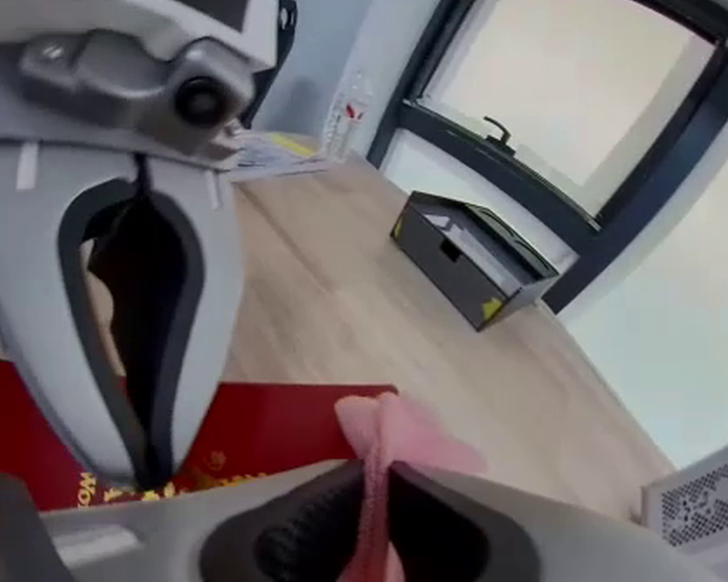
<question>Less than 0.7 metres between the lens and the point at x=293, y=241?</question>
<answer>Yes</answer>
<question>What's nearer the camera in this picture, the pink cloth seen at x=404, y=442 or the point at x=446, y=394?</question>
<answer>pink cloth seen at x=404, y=442</answer>
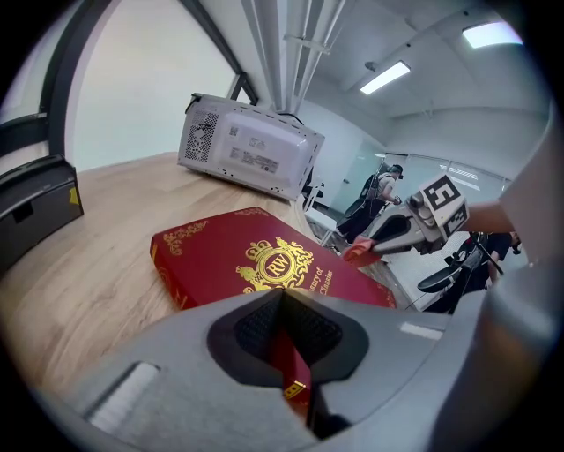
<question>Less than 0.2 metres between the lens and the gold crowned crest seen at x=273, y=259?</question>
<answer>Yes</answer>
<question>What's nearer the camera in this picture, the point at x=378, y=287 or the point at x=377, y=237?</question>
<answer>point at x=378, y=287</answer>
